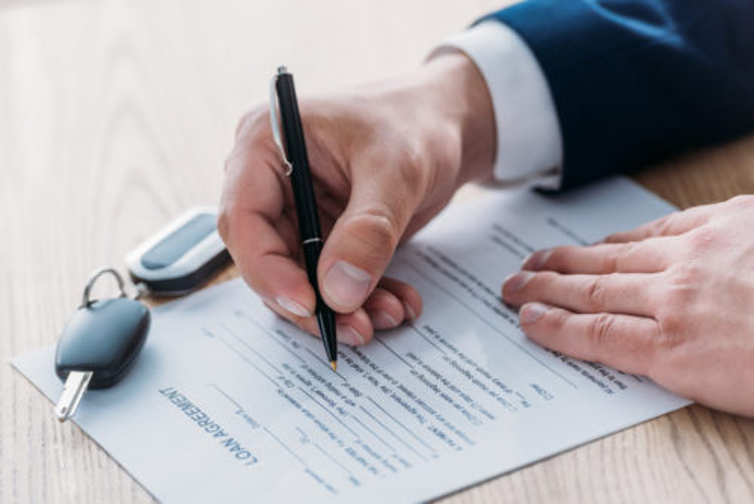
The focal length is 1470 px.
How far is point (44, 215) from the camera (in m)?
0.681
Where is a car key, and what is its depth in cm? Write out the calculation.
Location: (98, 344)
Endpoints: (58, 418), (122, 279)
Apparent size = √((122 - 58)² + (418 - 279)²) = 153 px
Actual size ≈ 6.0 cm
Depth = focal length × actual size / apparent size = 1470 × 6.0 / 153 = 57.6 cm
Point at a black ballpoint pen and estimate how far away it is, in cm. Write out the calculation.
Location: (300, 196)
Endpoints: (279, 70), (334, 368)
Apparent size = √((334 - 279)² + (368 - 70)²) = 303 px
Actual size ≈ 12.2 cm
Depth = focal length × actual size / apparent size = 1470 × 12.2 / 303 = 59.2 cm
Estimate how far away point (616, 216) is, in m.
0.658
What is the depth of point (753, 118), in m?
0.710
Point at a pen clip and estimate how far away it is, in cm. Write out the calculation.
Location: (278, 126)
Endpoints: (273, 76), (287, 175)
Apparent size = √((287 - 273)² + (175 - 76)²) = 100 px
Actual size ≈ 4.1 cm
Depth = focal length × actual size / apparent size = 1470 × 4.1 / 100 = 60.3 cm
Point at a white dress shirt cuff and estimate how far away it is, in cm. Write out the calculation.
Location: (514, 104)
Endpoints: (483, 23), (548, 187)
Apparent size = √((548 - 483)² + (187 - 23)²) = 176 px
Actual size ≈ 8.1 cm
Depth = focal length × actual size / apparent size = 1470 × 8.1 / 176 = 67.7 cm
